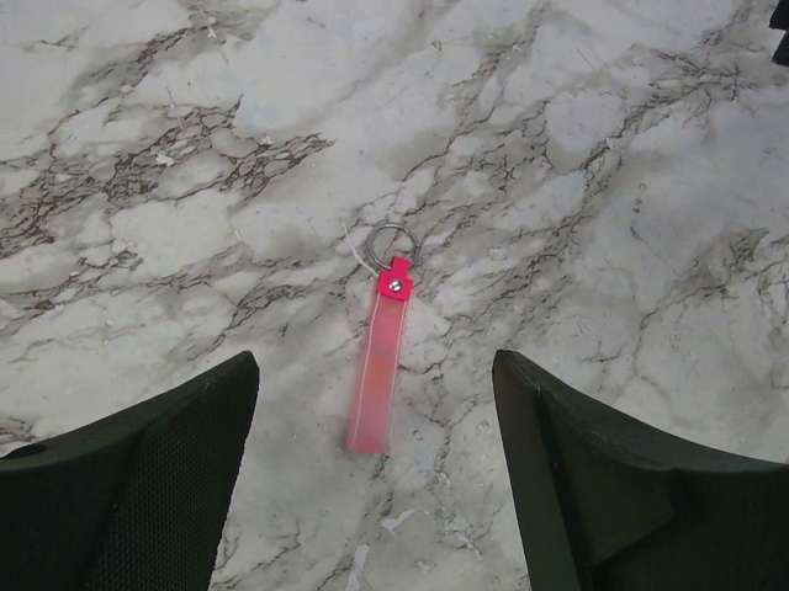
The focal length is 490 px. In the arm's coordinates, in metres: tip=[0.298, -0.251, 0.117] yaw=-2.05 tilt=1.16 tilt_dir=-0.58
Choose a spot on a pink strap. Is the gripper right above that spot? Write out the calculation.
Pink strap: pixel (371, 413)
Going straight down, the gripper lands at: (340, 393)
Error right in the image: about 0.014 m
Error up in the image: about -0.011 m
Image right, in the arm's axes = (cos(yaw), sin(yaw)) = (cos(-2.05), sin(-2.05)) = (-0.461, -0.887)
Image up, in the arm's axes = (-sin(yaw), cos(yaw)) = (0.887, -0.461)
Move = error right * image right + error up * image up = 0.014 * (-0.461, -0.887) + (-0.011) * (0.887, -0.461) = (-0.016, -0.007) m
Goal = tip + move = (0.298, -0.251) + (-0.016, -0.007) = (0.282, -0.258) m
Distance to move = sqrt((-0.016)^2 + (-0.007)^2) = 0.017 m
Lined up (within 0.02 m)? 0.017 < 0.02, so yes
